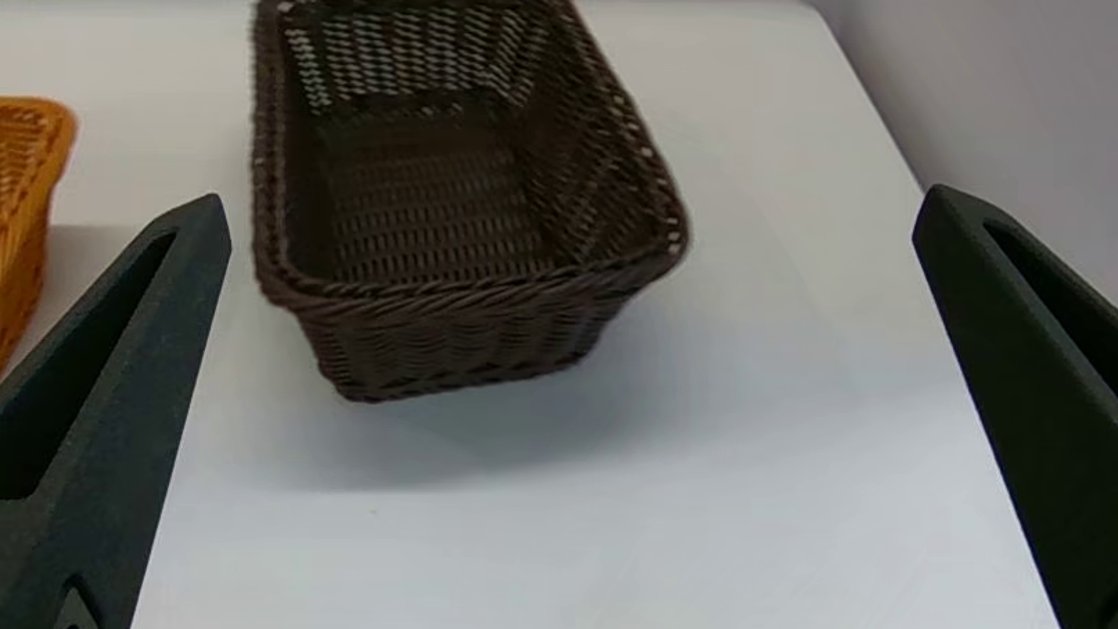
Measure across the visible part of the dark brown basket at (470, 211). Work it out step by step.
Real span ~ 19.9 cm
Opposite edges: (254, 205), (652, 142)
Apparent span = sqrt((652 - 254)**2 + (205 - 142)**2) = 403 px
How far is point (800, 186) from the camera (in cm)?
57.9
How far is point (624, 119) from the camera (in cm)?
46.9
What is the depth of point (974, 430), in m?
0.434
